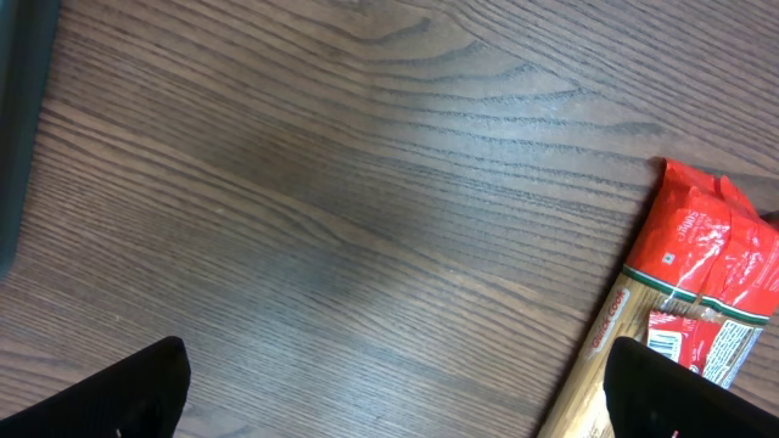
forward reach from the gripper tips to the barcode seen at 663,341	3.6 in.
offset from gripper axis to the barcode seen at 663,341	Right 5.9 in and down 3.2 in.
